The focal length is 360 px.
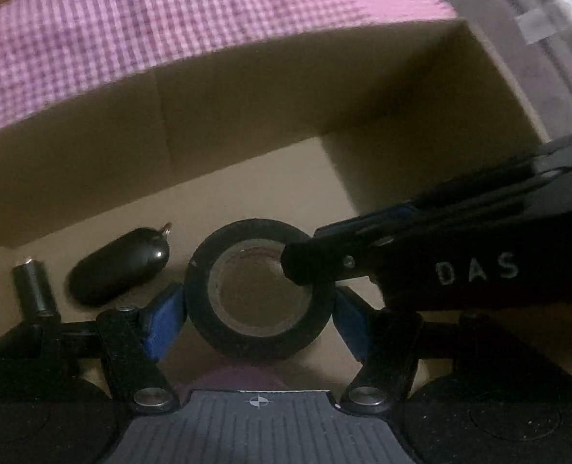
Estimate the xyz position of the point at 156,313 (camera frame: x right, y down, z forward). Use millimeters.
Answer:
(-43, 28, 115)

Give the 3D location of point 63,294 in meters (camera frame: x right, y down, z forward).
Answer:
(-0.132, 0.040, 0.186)

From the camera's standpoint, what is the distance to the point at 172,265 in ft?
0.68

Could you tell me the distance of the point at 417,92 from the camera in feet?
0.78

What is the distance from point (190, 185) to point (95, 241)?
70 mm

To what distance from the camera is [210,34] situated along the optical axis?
0.836 feet

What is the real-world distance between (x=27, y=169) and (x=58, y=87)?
134 mm

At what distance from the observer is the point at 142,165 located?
0.18 metres

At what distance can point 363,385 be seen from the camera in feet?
0.23

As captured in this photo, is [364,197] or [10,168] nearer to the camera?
[10,168]

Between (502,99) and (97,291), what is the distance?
10.19 inches

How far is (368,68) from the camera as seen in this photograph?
0.19 metres

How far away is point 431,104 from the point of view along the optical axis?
0.757ft

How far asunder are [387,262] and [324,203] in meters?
0.15

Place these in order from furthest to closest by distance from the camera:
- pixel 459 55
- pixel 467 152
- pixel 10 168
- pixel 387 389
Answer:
pixel 467 152, pixel 459 55, pixel 10 168, pixel 387 389

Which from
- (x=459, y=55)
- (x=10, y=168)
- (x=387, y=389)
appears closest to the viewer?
(x=387, y=389)

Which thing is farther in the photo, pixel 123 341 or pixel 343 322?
pixel 343 322

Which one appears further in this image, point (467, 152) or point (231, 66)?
point (467, 152)

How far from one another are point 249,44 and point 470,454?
14.9 cm

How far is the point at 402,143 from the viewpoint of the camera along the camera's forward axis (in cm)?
26.7

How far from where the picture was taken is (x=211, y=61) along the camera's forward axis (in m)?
0.13

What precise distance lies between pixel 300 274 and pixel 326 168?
12.7 cm

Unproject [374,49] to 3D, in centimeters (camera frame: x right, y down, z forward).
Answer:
(4.8, -9.5, 17.2)
